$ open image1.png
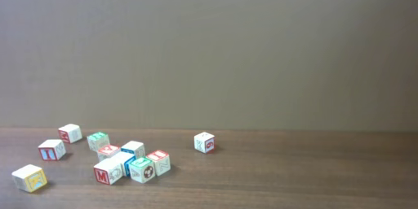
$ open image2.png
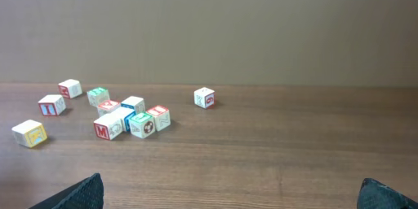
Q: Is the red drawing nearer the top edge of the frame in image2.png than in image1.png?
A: Yes
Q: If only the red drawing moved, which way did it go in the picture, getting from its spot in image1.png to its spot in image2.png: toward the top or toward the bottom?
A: Toward the top
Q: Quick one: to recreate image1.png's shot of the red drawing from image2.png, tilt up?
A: Yes
